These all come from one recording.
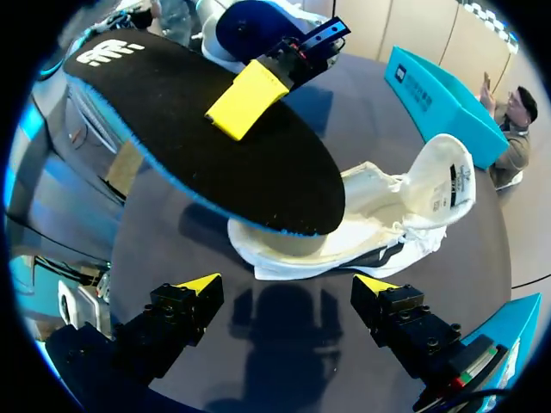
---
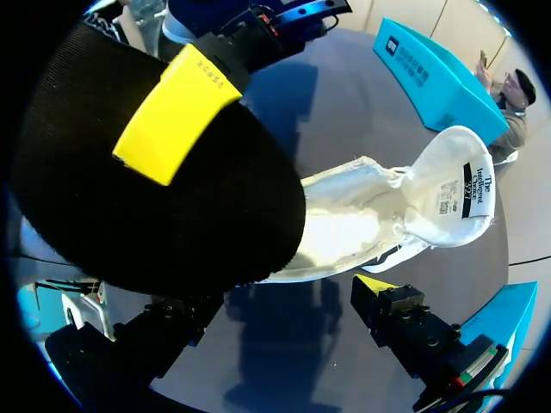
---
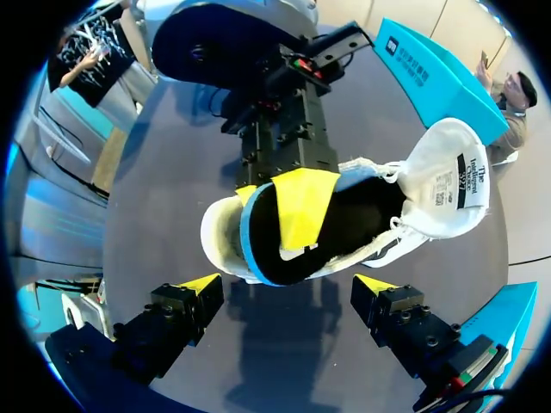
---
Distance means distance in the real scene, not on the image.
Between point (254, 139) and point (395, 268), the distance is 224 mm.
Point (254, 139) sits 111 mm from the camera.
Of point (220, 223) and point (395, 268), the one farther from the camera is point (395, 268).
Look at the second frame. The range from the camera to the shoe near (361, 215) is 203 mm.
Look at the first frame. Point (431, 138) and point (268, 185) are 414 mm apart.
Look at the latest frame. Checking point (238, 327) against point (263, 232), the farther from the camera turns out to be point (238, 327).
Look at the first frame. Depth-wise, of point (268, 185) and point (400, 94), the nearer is point (268, 185).
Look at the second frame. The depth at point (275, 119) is 256 mm.
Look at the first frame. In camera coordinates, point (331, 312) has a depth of 195 mm.
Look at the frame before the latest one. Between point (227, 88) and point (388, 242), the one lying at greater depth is point (388, 242).
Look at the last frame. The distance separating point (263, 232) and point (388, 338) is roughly 75 mm.
